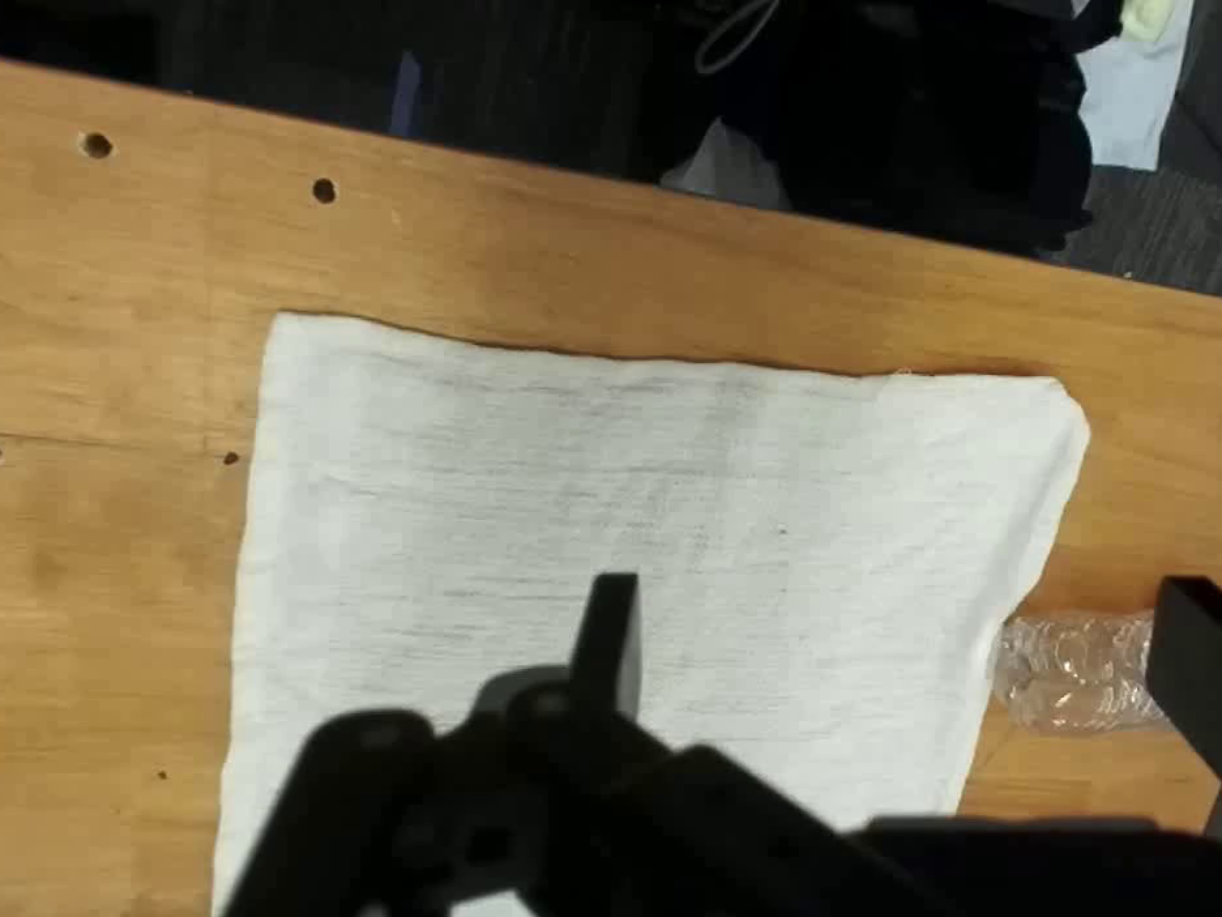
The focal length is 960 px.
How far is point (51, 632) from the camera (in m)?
0.42
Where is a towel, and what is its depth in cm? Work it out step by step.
Position in the image: (663, 498)
Opposite edges: (234, 614), (990, 678)
Span in pixels = √((990 - 234)² + (678 - 614)²) = 759 px
Real span ≈ 38.9 cm
Distance = focal length · real span / span in pixels = 960 · 38.9 / 759 = 49.2 cm
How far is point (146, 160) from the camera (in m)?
0.37
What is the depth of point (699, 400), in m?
0.45
